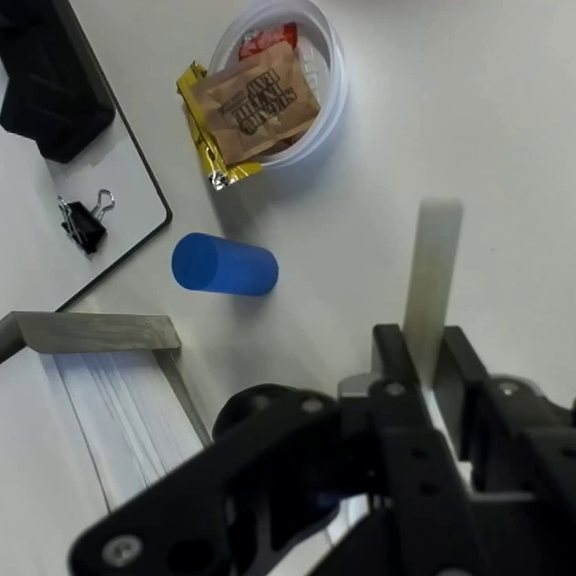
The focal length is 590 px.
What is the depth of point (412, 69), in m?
0.32
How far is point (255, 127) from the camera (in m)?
0.33
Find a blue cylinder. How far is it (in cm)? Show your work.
Location: (224, 266)
Edge pixels: (222, 293), (228, 240)
Size in pixels = √((228 - 222)² + (293 - 240)²) = 53 px
Real size ≈ 2.8 cm
Depth = focal length · real size / size in pixels = 590 · 2.8 / 53 = 31.2 cm
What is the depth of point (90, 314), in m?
0.32
